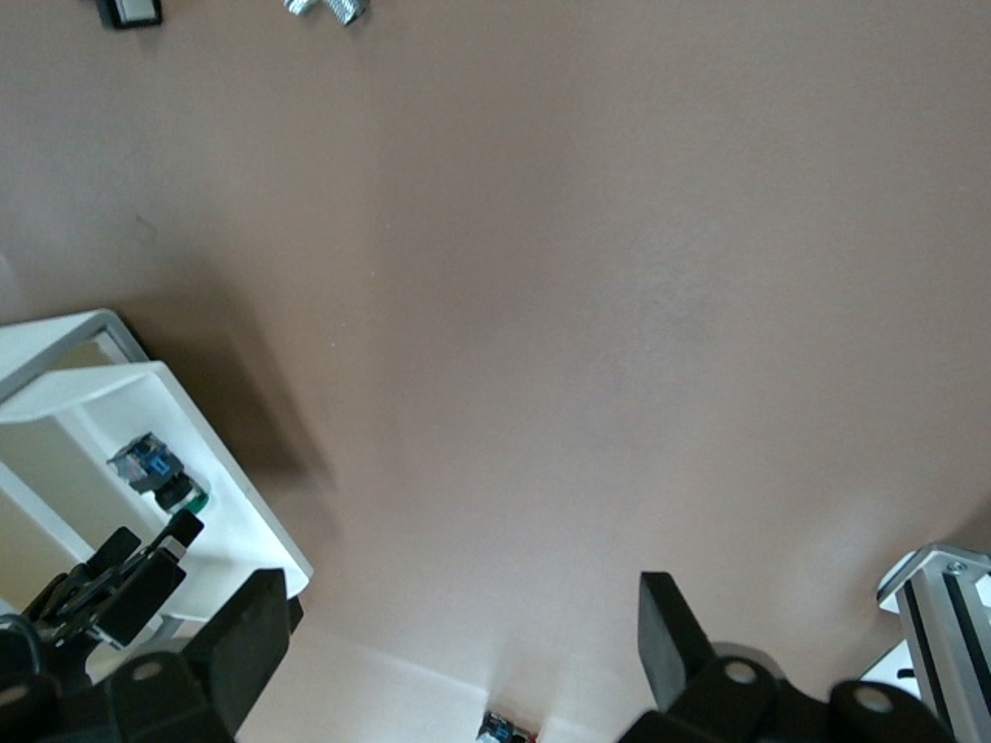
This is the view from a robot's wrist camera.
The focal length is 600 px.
the drawer at (233, 482) fingertip range = 39 centimetres
